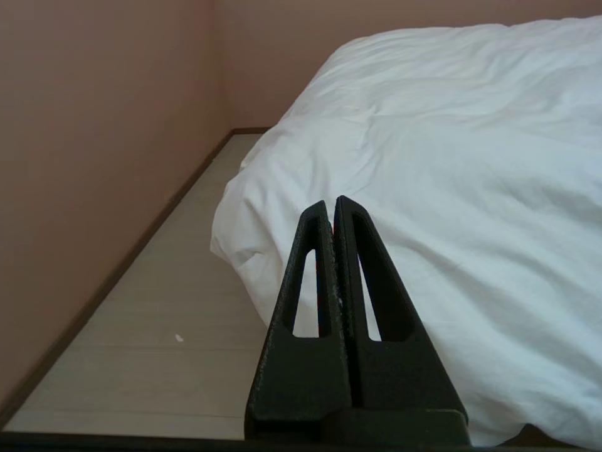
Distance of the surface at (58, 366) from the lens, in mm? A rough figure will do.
The distance from the camera to the surface at (58, 366) is 1074 millimeters.
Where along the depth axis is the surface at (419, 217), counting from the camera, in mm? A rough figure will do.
The surface at (419, 217) lies at roughly 426 millimeters from the camera.
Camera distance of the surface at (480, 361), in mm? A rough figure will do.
The surface at (480, 361) has a depth from the camera of 353 millimeters.
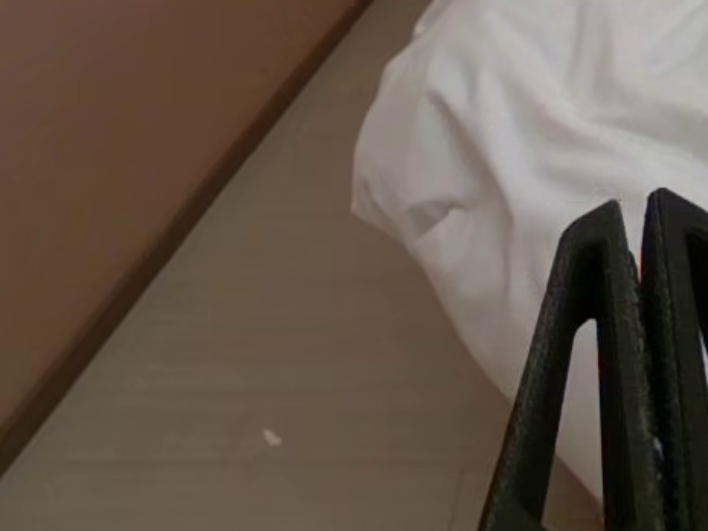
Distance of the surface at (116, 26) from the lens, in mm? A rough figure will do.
The distance from the camera to the surface at (116, 26) is 1556 millimeters.
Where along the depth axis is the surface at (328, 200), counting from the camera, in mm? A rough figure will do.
The surface at (328, 200) lies at roughly 1574 millimeters from the camera.
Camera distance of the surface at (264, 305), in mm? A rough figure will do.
The surface at (264, 305) has a depth from the camera of 1414 millimeters.
